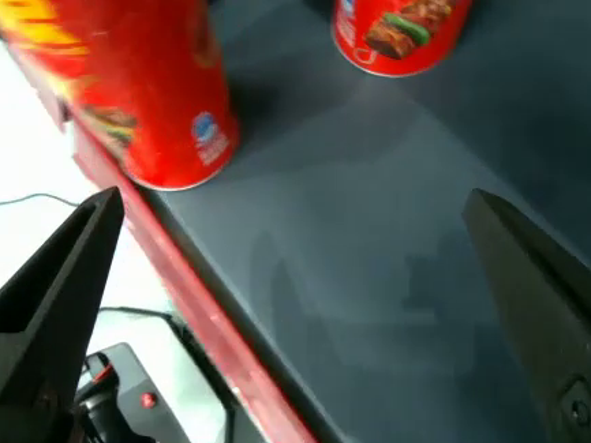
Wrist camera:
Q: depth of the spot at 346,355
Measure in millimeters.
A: About 199 mm.
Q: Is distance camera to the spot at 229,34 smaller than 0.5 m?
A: Yep.
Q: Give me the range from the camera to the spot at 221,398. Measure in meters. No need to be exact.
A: About 0.88 m.
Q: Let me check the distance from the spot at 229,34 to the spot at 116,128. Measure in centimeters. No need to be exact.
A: About 12 cm.
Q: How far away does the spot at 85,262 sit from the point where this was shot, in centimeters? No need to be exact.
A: About 10 cm.
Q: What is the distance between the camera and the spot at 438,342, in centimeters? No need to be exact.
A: About 20 cm.
